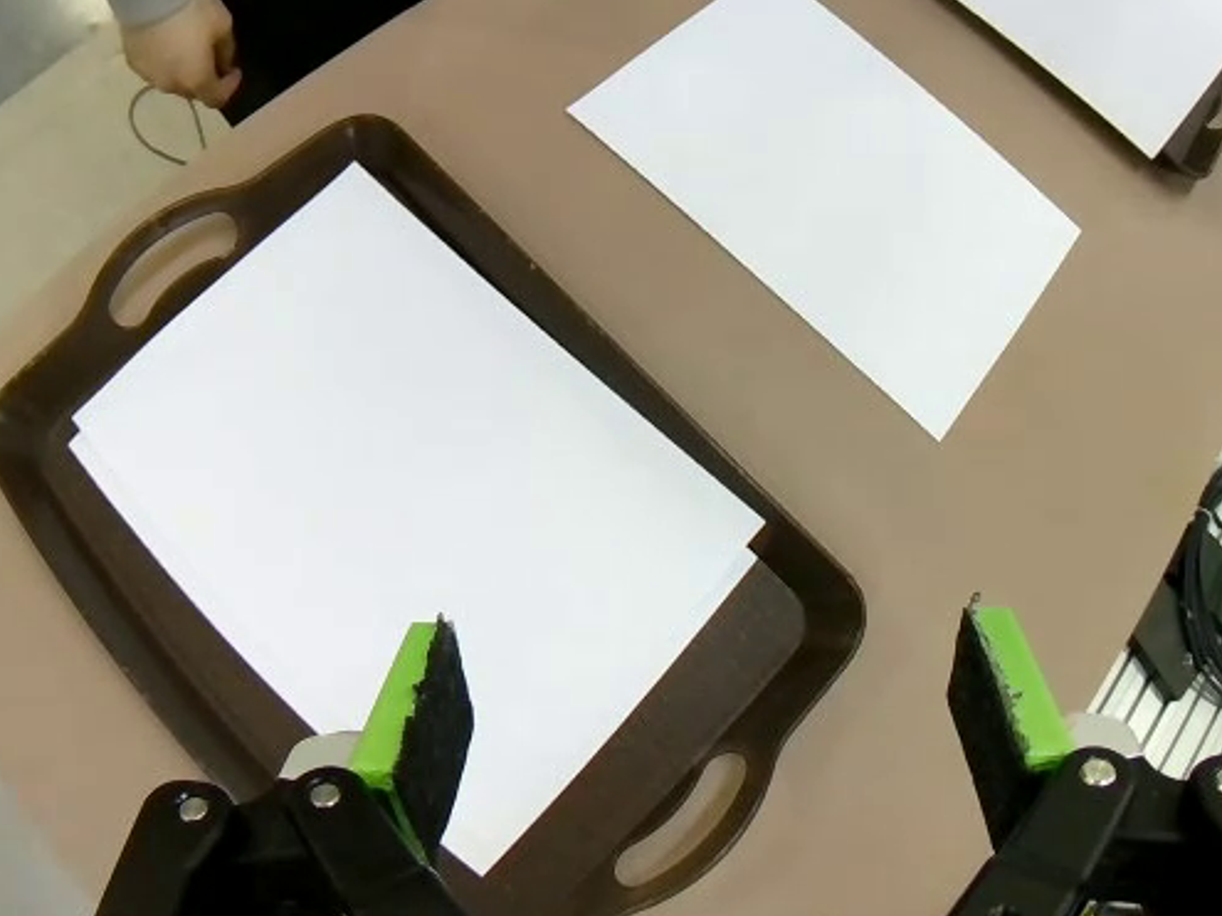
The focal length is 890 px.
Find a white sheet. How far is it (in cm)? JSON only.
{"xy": [778, 129], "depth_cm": 55.4}
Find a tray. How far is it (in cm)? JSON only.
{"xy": [778, 640], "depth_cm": 43.6}
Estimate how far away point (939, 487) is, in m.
0.491
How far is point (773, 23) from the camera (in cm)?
58.8
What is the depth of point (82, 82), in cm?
138.2
